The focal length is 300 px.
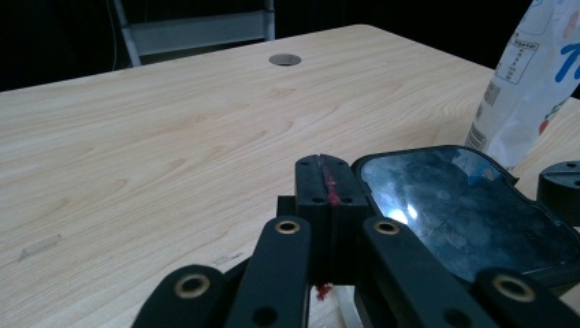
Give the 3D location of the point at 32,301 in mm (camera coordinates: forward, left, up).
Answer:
(169, 149, -78)

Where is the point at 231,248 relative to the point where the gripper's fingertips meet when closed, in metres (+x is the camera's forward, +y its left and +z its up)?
(0.087, 0.049, -0.050)

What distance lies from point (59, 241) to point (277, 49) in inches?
15.41

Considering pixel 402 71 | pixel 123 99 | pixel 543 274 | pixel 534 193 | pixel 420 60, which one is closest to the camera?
pixel 543 274

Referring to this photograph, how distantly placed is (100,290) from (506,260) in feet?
0.668

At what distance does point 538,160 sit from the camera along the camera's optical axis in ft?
0.915

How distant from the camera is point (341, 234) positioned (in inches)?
3.15

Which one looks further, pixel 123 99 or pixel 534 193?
pixel 123 99

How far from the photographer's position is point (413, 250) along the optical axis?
6.2cm

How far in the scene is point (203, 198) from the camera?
0.232 m

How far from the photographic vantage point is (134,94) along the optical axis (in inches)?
13.95

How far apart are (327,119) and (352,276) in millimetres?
256

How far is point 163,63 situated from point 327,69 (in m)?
0.238

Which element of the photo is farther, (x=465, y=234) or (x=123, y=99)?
(x=123, y=99)

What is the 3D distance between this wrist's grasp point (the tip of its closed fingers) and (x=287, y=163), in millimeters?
155

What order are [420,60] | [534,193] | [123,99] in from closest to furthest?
[534,193] → [123,99] → [420,60]

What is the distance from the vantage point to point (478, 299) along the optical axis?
0.178ft

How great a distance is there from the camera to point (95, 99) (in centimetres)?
34.4

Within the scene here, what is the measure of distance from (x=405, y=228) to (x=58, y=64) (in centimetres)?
156.0

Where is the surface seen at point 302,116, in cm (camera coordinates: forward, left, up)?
(32.6, -1.3, 5.4)

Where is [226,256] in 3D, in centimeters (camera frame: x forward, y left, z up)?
(19.5, 4.3, -6.0)

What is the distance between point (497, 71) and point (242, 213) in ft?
0.685

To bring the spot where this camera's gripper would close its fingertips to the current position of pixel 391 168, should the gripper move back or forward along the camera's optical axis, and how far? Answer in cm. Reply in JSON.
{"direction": "forward", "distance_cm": 2.7}

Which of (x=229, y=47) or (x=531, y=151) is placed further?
(x=229, y=47)

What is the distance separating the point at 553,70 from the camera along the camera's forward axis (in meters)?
0.183

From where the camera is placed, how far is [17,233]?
0.668 ft

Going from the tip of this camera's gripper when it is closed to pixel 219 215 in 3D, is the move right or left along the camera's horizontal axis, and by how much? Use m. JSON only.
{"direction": "left", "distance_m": 0.063}
